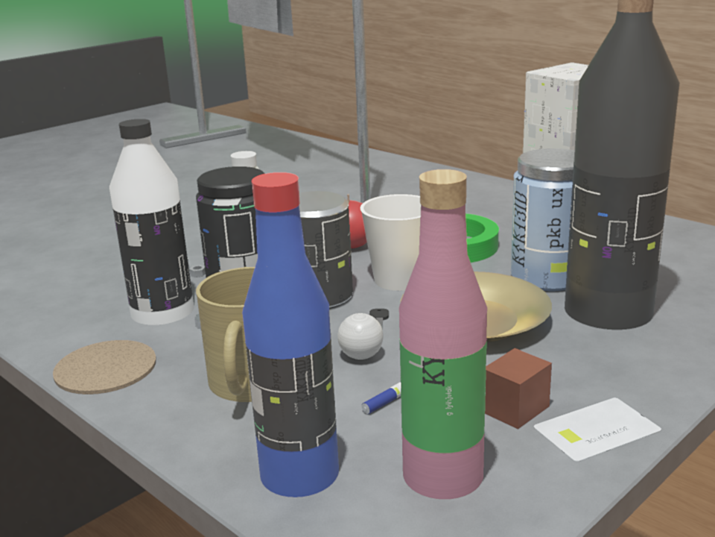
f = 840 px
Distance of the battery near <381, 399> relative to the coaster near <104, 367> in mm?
About 270 millimetres.
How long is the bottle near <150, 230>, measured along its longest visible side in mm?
About 209 millimetres.
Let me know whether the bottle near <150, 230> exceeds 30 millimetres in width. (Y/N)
Y.
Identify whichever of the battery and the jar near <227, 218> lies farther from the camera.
The jar.
